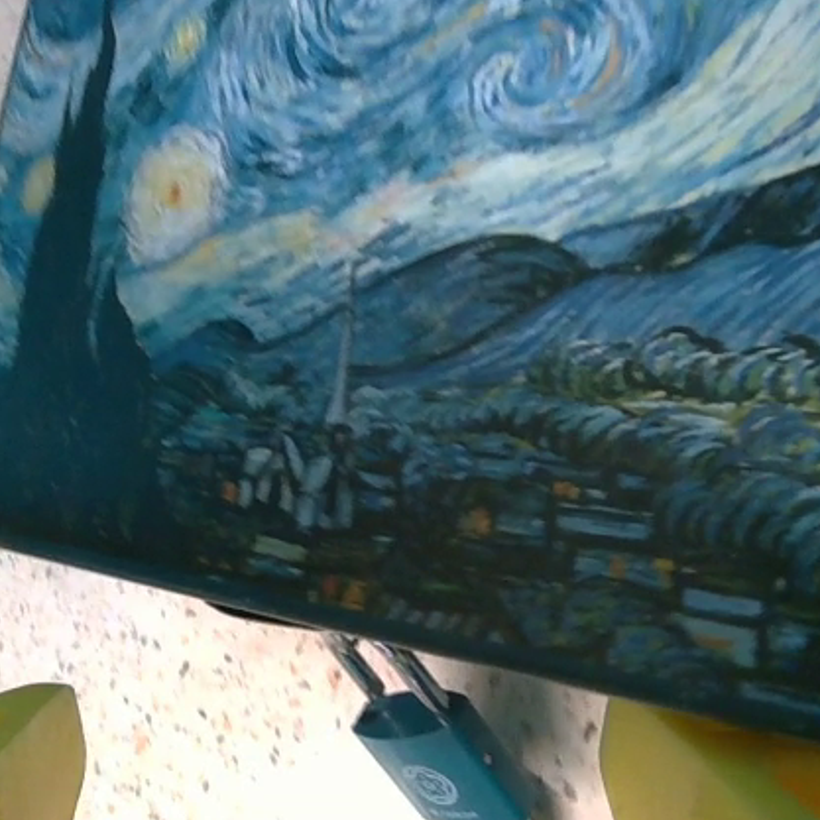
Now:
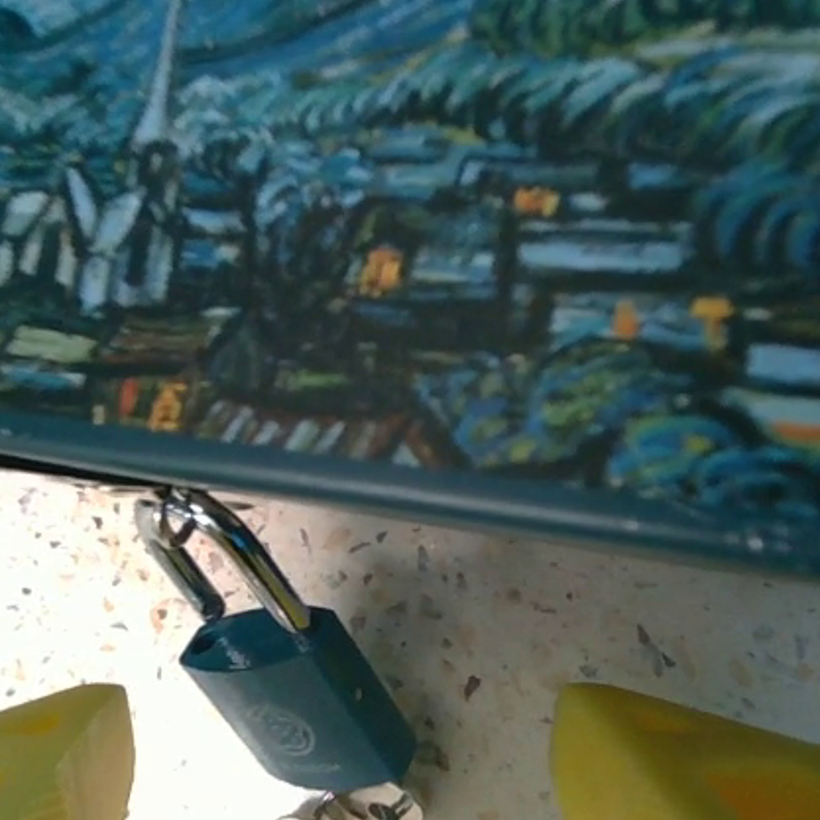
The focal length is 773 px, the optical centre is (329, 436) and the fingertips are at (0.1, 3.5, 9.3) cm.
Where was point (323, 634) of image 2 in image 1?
[459, 714]
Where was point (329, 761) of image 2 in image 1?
[468, 810]
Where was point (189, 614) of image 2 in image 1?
[359, 696]
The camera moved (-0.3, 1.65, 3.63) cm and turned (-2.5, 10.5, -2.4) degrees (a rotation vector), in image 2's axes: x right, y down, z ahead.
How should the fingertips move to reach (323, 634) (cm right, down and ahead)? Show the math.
In image 1: (459, 714)
Lens distortion: small
Without the rotation = (459, 714) rotated by (2.5, -10.5, 2.4) degrees = (305, 675)
Parallax in y = 675 − 634 = 41 px
Pixels from centre = 675 − 436 = 239 px
Depth = (focal length × move down − pixels from centre × move ahead) / parallax = (773 × 1.65 − 239 × 3.63) / 41 = (1275.45 − 867.57) / 41 = 407.88 / 41 = 9.9 cm
Right of the camera = (x − centre x) × depth / focal length = (323 − 329) × 9.9 / 773 = -0.1 cm
Down from the camera = (y − centre y) × depth / focal length = (634 − 436) × 9.9 / 773 = 2.5 cm
From the fingertips = (right, down, depth) − fingertips = (-0.1, 2.5, 9.9) − (0.1, 3.5, 9.3) = (-0.2, -1.0, 0.6) cm
Between the fingers? maybe
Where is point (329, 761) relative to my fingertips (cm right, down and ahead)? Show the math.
In image 1: (468, 810)
Lens distortion: small, but the shift is too small to rely on once the turn is undone
Depth by eye ≈ 10.2 cm
Right of the camera = (x − centre x) × depth / focal length = (329 − 329) × 10.2 / 773 = 0.0 cm
Down from the camera = (y − centre y) × depth / focal length = (761 − 436) × 10.2 / 773 = 4.3 cm
From the fingertips = (right, down, depth) − fingertips = (0.0, 4.3, 10.2) − (0.1, 3.5, 9.3) = (-0.1, 0.8, 0.9) cm
Between the fingers? maybe
